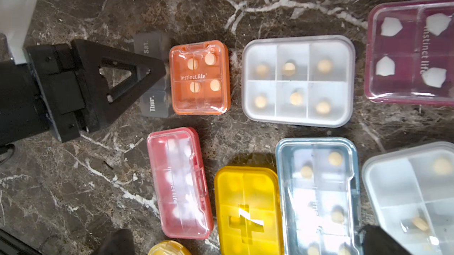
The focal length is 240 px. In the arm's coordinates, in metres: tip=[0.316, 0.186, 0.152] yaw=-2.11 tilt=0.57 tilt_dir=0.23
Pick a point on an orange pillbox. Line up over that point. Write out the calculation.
Orange pillbox: pixel (200, 74)
Where the gripper would land: (308, 157)
Error right in the picture: about -0.112 m
Error up in the picture: about 0.068 m
Picture right, in the arm's axes = (cos(yaw), sin(yaw)) = (cos(-2.11), sin(-2.11)) = (-0.513, -0.858)
Picture up, in the arm's axes = (-sin(yaw), cos(yaw)) = (0.858, -0.513)
Move = error right * picture right + error up * picture up = -0.112 * (-0.513, -0.858) + 0.068 * (0.858, -0.513) = (0.116, 0.061) m
Goal = tip + move = (0.316, 0.186) + (0.116, 0.061) = (0.432, 0.247) m
Distance to move = sqrt(0.116^2 + 0.061^2) = 0.131 m
Lined up before moving (within 0.02 m)? 0.131 >= 0.02, so no
